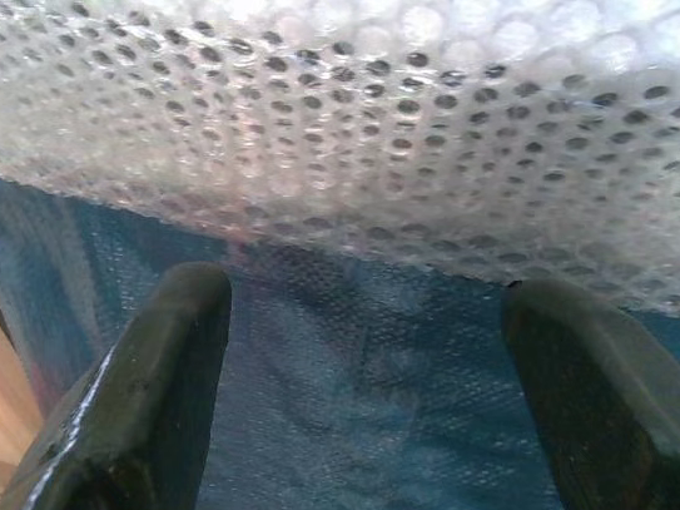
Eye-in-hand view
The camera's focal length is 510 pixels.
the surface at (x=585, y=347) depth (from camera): 0.072 meters.
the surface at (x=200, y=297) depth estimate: 0.082 meters.
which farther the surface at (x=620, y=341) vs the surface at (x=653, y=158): The surface at (x=653, y=158).
